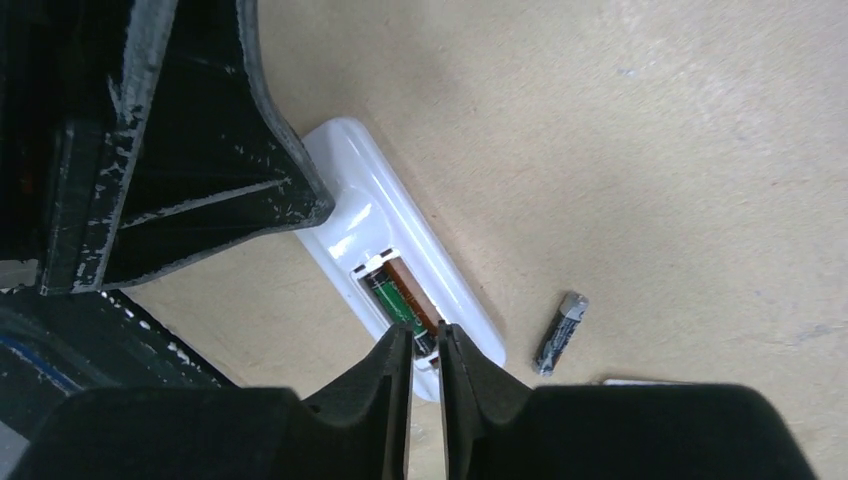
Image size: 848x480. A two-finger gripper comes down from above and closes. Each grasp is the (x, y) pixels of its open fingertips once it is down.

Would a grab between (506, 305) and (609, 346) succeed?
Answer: Yes

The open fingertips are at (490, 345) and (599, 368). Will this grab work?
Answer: Yes

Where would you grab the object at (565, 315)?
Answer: [[524, 322], [588, 342]]

